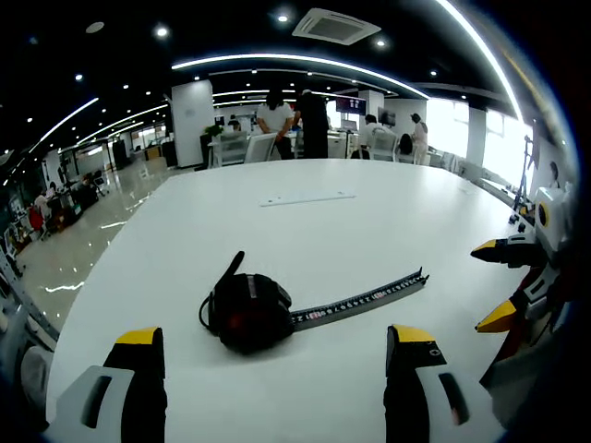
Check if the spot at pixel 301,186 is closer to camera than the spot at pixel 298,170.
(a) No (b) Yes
(b)
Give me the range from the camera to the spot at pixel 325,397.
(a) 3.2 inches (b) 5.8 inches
(b)
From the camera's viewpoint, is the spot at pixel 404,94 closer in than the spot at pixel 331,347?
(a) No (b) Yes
(a)
